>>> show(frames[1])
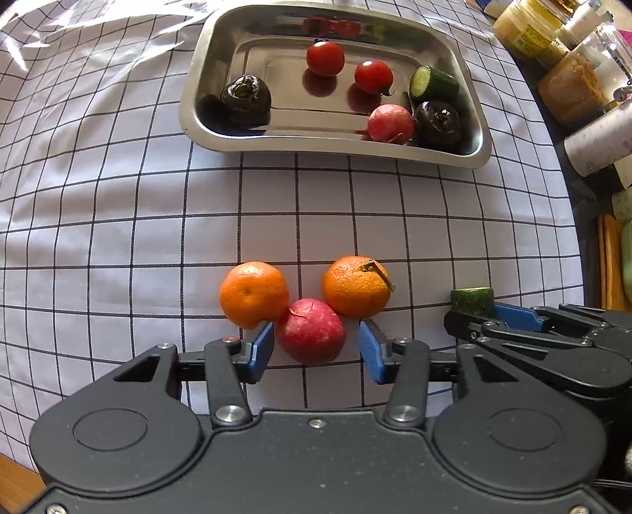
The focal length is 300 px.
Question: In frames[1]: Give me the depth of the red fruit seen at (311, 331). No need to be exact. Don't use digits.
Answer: sixteen centimetres

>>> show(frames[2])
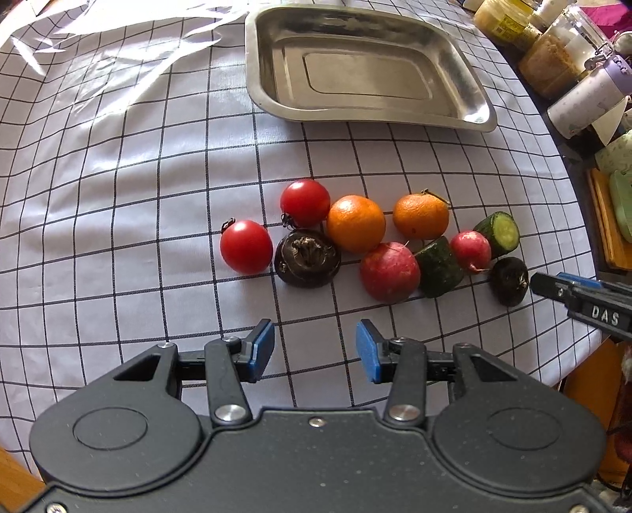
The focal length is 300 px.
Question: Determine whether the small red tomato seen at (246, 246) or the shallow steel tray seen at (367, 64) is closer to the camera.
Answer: the small red tomato

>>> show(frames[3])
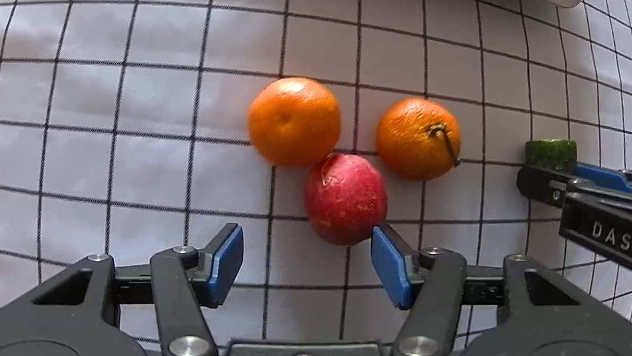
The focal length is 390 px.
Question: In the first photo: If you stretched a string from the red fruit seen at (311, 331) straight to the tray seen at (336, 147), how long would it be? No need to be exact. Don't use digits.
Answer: twelve centimetres

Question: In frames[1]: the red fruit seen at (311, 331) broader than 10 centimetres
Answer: no

